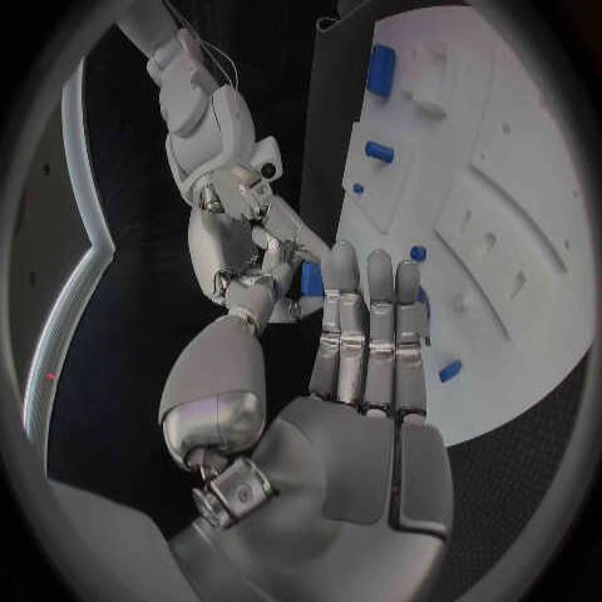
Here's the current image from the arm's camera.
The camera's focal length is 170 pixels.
**Estimate, in the real 3D scene, the distance from the spot at pixel (429, 149) to the spot at pixel (157, 287). Roughly is fine.**
Roughly 1.36 m.

**Measure how much further back the spot at pixel (169, 350) is relative to the spot at pixel (443, 396). Roughly is fine.**
Roughly 0.52 m.

**The spot at pixel (443, 396) from the spot at pixel (169, 350), distance? Roughly is fine.**
Roughly 0.98 m.

**Work out how far the spot at pixel (440, 245) is from the camera's viewpoint. Roughly is fine.**
Roughly 0.14 m.

**Which is closer: the spot at pixel (177, 211), the spot at pixel (429, 149)?**
The spot at pixel (429, 149).

**Estimate the true distance between the spot at pixel (440, 245) and the spot at pixel (157, 227). Roughly is fine.**
Roughly 1.91 m.

